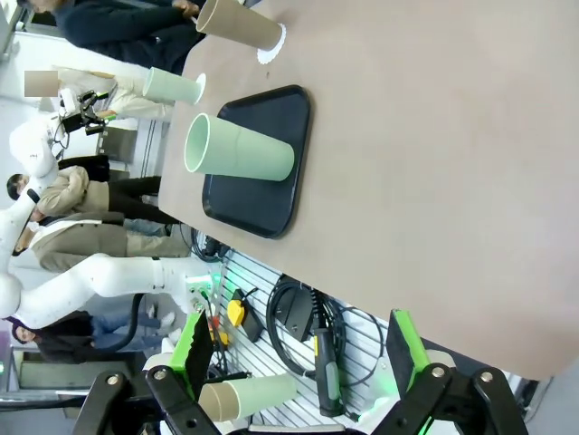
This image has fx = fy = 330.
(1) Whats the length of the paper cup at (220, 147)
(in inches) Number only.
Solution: 6.8
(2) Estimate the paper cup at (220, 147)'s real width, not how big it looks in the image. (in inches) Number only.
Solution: 2.9
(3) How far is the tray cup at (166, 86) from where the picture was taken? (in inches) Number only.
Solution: 32.1
